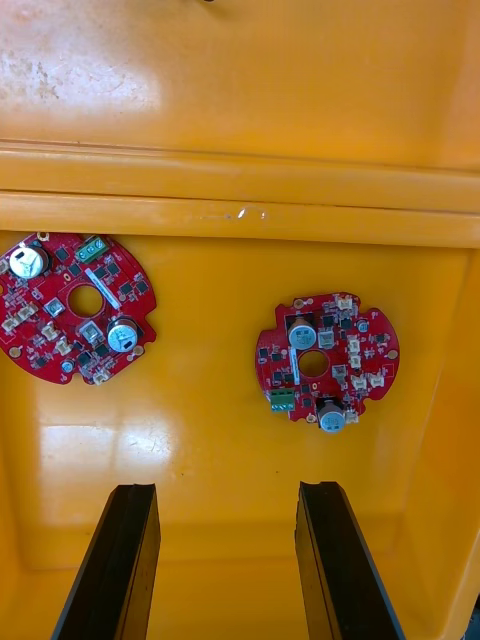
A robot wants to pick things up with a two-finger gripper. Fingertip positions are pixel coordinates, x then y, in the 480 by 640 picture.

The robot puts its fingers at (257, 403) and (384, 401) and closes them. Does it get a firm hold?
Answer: Yes

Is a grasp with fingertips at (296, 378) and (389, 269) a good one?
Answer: No

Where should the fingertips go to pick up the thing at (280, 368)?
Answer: [[271, 322], [408, 328]]

